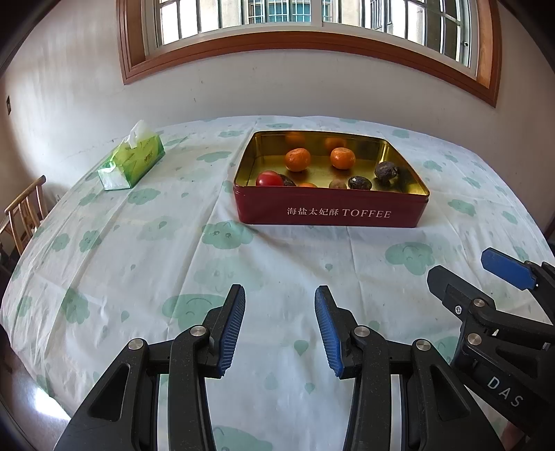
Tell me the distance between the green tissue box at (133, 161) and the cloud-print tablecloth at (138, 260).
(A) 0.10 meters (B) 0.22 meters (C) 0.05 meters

B

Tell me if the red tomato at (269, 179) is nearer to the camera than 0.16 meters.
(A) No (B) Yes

A

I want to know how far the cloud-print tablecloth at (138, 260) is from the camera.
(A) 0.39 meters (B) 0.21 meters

B

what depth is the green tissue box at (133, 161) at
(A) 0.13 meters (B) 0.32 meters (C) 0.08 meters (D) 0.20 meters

B

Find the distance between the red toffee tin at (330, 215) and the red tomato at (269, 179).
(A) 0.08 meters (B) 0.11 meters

A

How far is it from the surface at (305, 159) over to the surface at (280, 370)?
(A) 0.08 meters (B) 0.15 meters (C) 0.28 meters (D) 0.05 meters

C

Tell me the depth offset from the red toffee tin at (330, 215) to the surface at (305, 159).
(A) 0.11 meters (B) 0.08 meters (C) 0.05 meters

B

